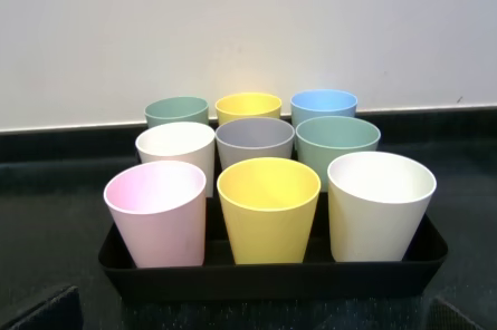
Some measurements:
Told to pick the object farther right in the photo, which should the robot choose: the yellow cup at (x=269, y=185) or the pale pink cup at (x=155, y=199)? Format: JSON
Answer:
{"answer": "the yellow cup"}
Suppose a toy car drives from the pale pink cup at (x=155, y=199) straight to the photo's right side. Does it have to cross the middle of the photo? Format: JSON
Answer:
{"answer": "yes"}
